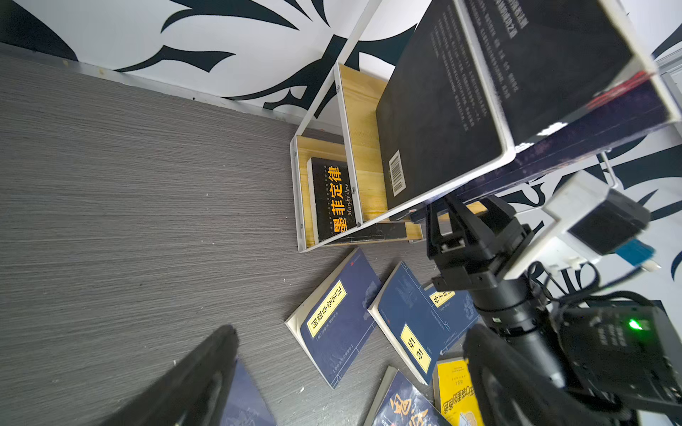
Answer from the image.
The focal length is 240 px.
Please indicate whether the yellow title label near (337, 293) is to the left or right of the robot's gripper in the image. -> Left
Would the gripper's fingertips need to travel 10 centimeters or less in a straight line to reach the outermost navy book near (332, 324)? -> No
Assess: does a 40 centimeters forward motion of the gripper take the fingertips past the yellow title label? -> Yes
